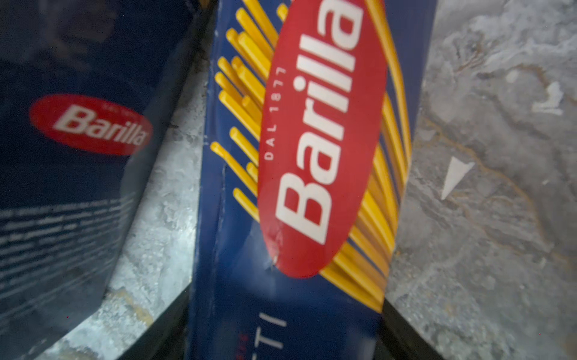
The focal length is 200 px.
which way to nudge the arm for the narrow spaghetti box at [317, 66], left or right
Right.

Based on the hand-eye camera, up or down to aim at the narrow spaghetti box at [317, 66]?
Up.

